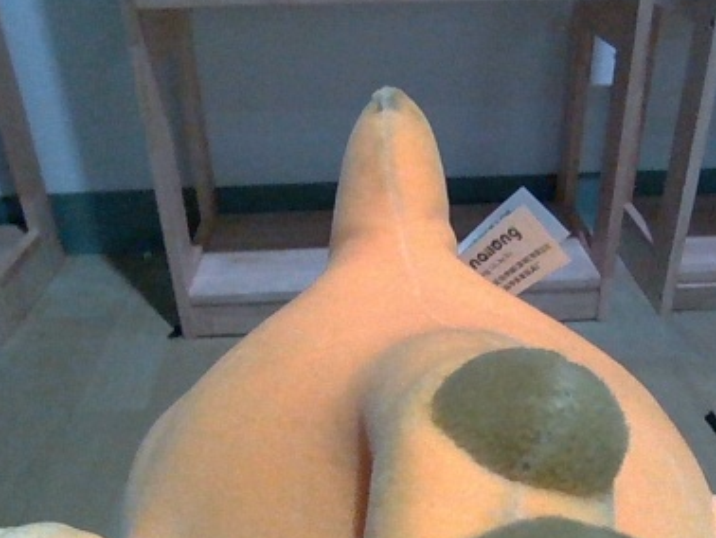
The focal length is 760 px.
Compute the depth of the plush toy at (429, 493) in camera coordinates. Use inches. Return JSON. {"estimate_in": 2.9}
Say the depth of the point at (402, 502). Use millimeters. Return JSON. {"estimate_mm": 74}
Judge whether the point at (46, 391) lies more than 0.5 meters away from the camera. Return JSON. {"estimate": true}
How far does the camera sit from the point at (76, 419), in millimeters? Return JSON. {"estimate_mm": 944}
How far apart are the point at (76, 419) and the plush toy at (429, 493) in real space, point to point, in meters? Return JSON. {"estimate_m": 0.955}
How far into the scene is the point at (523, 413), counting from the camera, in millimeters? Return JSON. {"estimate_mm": 74}
